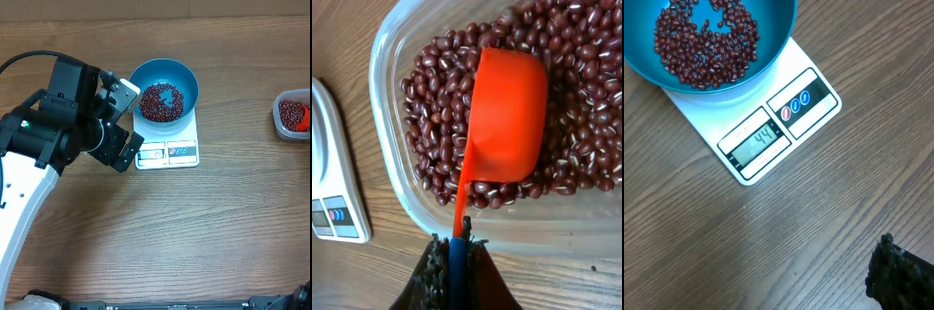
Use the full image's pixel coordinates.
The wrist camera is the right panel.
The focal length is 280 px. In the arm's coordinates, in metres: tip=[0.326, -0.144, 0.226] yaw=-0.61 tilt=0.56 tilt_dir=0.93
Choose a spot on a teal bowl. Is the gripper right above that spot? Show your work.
Teal bowl: pixel (626, 35)
Where the gripper would land: (737, 205)
Gap right in the image ≈ -0.106 m
Gap up in the image ≈ 0.160 m
Image right, in the arm's axes = (cos(yaw), sin(yaw)) = (cos(-0.61), sin(-0.61)) = (0.820, -0.573)
Image up, in the arm's axes = (-sin(yaw), cos(yaw)) = (0.573, 0.820)
Move = gap right × image right + gap up × image up = -0.106 × (0.820, -0.573) + 0.160 × (0.573, 0.820) = (0.005, 0.192) m
New position = tip + move = (0.326, -0.144) + (0.005, 0.192) = (0.331, 0.048) m
Distance to move = √(0.005² + 0.192²) = 0.192 m
Lined up (within 0.02 m)? 0.192 ≥ 0.02, so no
